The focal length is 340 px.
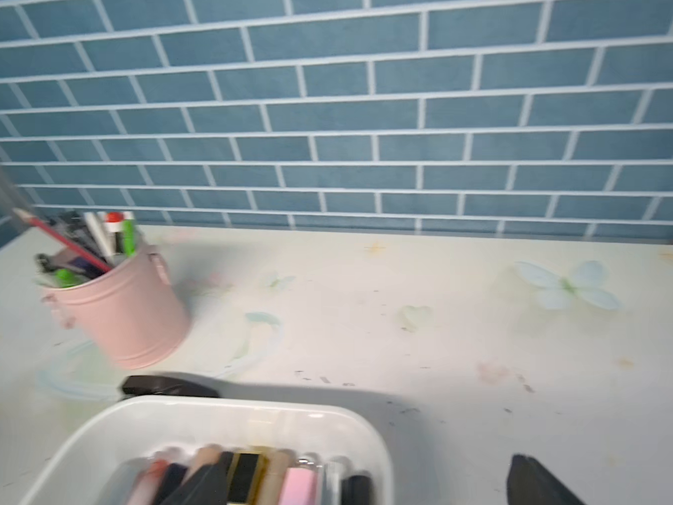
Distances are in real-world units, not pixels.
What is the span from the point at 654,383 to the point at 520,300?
14.3cm

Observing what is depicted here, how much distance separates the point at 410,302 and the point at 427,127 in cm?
21.7

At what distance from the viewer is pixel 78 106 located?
57.7 centimetres

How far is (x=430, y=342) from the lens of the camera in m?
0.366

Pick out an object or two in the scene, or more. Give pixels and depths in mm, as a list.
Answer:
- pink pen cup [123,313]: 355 mm

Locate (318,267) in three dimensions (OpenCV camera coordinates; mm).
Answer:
(-24, 22, 494)

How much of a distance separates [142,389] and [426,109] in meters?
0.441

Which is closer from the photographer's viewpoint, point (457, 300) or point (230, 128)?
point (457, 300)

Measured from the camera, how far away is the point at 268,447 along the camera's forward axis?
0.276 metres

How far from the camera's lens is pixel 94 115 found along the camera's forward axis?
1.906 ft

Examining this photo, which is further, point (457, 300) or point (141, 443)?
point (457, 300)

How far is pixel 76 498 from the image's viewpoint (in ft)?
0.833

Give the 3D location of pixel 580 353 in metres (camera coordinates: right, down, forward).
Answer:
(0.257, 0.099, 0.331)

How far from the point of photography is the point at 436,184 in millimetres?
492

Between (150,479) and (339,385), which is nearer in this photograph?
(150,479)

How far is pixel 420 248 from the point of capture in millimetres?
497

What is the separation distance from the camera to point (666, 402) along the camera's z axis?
0.923 feet

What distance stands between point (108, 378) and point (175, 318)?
3.72 inches
